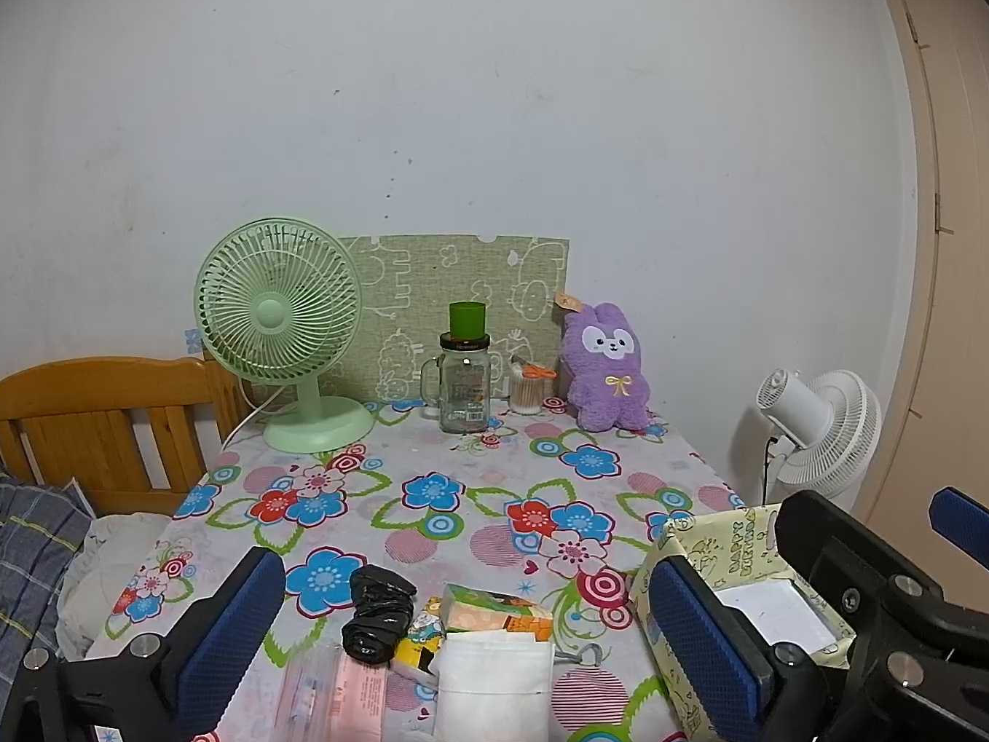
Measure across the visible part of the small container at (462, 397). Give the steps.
Physical size ≈ 19.0 cm
Opposite edges: (455, 303), (455, 433)
Apparent size = 433 − 303 = 130 px
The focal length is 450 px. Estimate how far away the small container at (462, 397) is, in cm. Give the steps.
Distance from the camera = focal length × physical size / apparent size = 450 × 19.0 / 130 = 65.8 cm
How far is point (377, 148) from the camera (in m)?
0.607
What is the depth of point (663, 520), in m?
0.468
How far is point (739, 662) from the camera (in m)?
0.066
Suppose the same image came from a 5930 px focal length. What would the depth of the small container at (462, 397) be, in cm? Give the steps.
Distance from the camera = focal length × physical size / apparent size = 5930 × 19.0 / 130 = 866.7 cm
